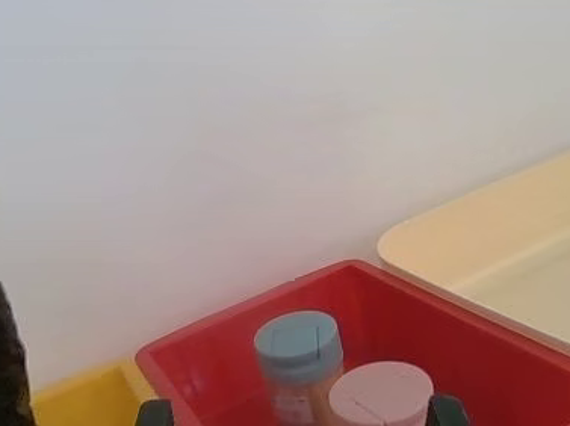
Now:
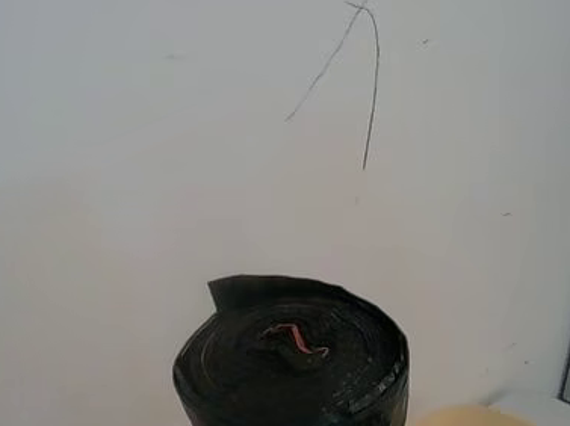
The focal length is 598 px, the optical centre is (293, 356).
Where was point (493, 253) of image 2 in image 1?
out of view
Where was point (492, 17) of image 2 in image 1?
out of view
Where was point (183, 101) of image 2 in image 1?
out of view
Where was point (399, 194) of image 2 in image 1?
out of view
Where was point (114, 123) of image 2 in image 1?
out of view
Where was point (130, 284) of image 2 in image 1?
out of view
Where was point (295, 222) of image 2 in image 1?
out of view
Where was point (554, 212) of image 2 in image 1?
out of view
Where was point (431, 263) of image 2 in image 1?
out of view
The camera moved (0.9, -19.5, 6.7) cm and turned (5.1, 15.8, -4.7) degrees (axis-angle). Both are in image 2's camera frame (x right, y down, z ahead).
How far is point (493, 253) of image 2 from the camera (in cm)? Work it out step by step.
In image 1: out of view, so can't triangulate
Depth by eye ≈ 60.9 cm
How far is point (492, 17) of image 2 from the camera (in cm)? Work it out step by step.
In image 1: out of view, so can't triangulate
Depth by eye ≈ 45.9 cm
